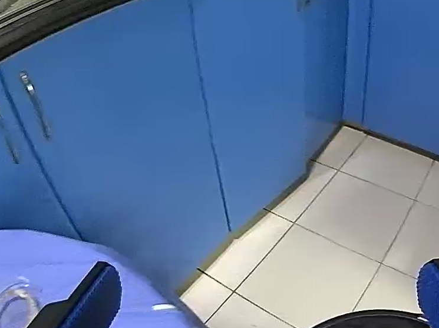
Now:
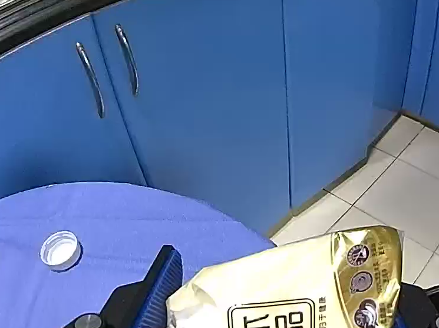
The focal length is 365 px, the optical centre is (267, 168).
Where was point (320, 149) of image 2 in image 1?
[254, 170]
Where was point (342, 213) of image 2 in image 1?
[283, 232]
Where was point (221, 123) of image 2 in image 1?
[140, 157]
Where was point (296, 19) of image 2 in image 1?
[209, 43]
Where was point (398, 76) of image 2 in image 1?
[334, 87]
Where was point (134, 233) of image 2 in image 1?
[32, 278]
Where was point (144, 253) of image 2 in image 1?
[40, 297]
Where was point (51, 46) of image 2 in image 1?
out of view
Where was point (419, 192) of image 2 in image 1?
[363, 203]
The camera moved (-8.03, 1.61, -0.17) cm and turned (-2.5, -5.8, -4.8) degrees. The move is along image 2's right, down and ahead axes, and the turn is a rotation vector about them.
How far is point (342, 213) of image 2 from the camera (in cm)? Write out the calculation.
In image 1: (283, 232)
Lens distortion: small
Corrected for the turn = (283, 232) rotated by (2.5, 5.8, 4.8) degrees = (315, 219)
Parallax in x = 315 - 342 = -27 px
Pixels from centre = 315 - 267 = 48 px
Depth = (focal length * move right - pixels from centre * move ahead) / parallax = (365 * (-8.03) - 48 * (-0.17)) / (-27) = (-2930.95 - (-8.16)) / (-27) = -2922.79 / (-27) = 108.3 cm
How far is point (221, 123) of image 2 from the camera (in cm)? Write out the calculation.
In image 1: (140, 157)
Lens distortion: too large to triangulate
Depth: about 66.5 cm
